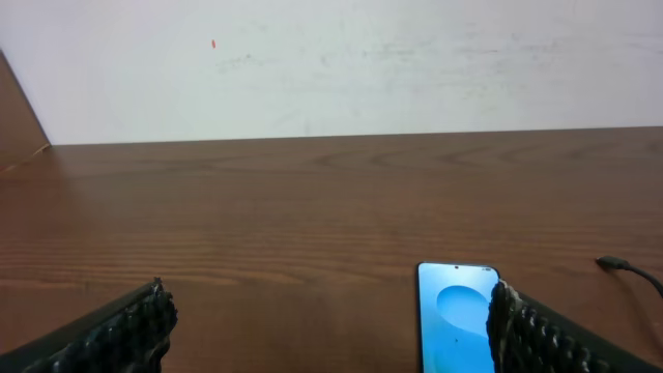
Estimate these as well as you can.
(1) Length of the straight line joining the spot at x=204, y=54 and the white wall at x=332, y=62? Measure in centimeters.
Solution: 21.1 centimeters.
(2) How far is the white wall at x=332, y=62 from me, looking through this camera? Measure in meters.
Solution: 0.560 meters.
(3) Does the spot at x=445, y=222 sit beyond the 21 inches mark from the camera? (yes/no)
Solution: No.
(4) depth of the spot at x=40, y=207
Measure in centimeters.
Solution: 45.5 centimeters.
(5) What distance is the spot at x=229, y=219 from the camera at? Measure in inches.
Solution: 16.4 inches.
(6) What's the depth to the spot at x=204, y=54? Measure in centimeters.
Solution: 55.4 centimeters.
